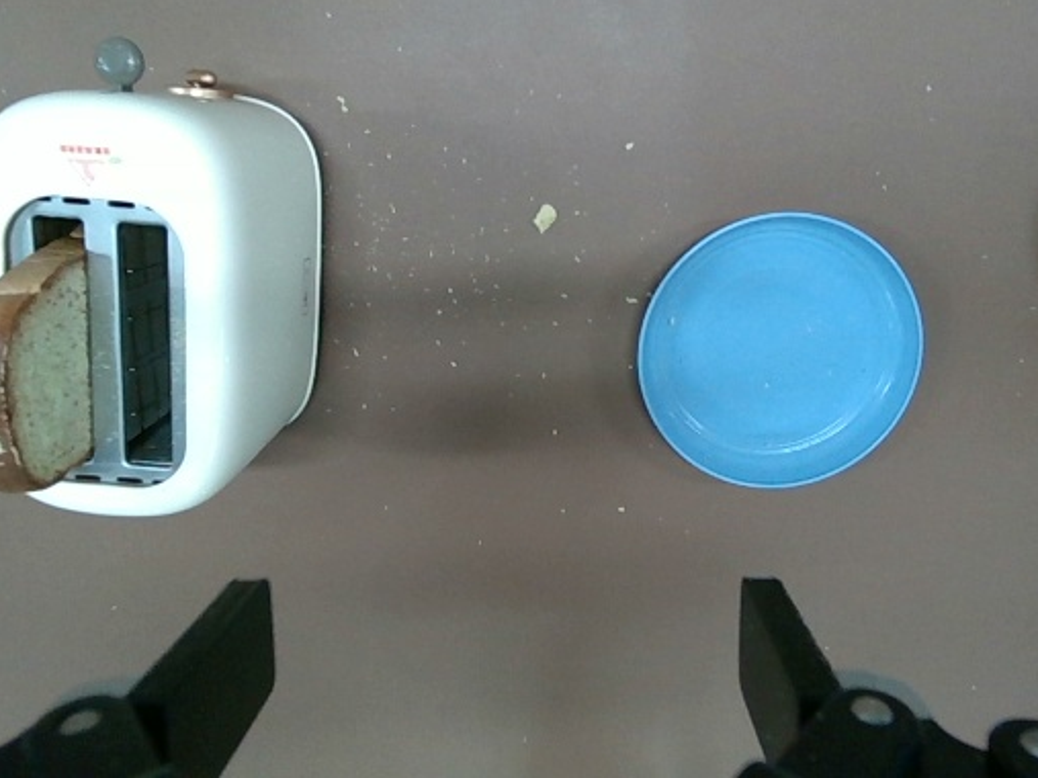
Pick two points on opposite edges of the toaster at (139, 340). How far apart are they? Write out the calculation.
Physical size ≈ 22.0 cm
Edge pixels: (131, 513), (151, 92)
Apparent size = √((151 − 131)² + (513 − 92)²) = 421 px
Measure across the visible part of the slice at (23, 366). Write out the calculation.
Physical size ≈ 10.4 cm
Edge pixels: (20, 264), (28, 489)
Apparent size = √((28 − 20)² + (489 − 264)²) = 225 px
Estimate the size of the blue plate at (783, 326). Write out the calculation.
Physical size ≈ 19.7 cm
Edge pixels: (639, 350), (922, 350)
Apparent size = 922 − 639 = 283 px
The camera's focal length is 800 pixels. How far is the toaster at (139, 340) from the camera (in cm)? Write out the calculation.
Depth = focal length × physical size / apparent size = 800 × 22.0 / 421 = 41.8 cm
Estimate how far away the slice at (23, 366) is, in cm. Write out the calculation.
Depth = focal length × physical size / apparent size = 800 × 10.4 / 225 = 37.0 cm
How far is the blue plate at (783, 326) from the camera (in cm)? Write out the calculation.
Depth = focal length × physical size / apparent size = 800 × 19.7 / 283 = 55.7 cm
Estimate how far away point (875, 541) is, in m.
0.61
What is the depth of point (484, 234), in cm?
55.3
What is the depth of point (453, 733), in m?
0.64
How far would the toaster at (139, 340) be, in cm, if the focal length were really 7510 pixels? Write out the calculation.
Depth = focal length × physical size / apparent size = 7510 × 22.0 / 421 = 392.4 cm
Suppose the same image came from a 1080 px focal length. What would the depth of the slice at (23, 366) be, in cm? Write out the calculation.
Depth = focal length × physical size / apparent size = 1080 × 10.4 / 225 = 49.9 cm
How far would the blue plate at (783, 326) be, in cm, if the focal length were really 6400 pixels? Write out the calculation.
Depth = focal length × physical size / apparent size = 6400 × 19.7 / 283 = 445.5 cm
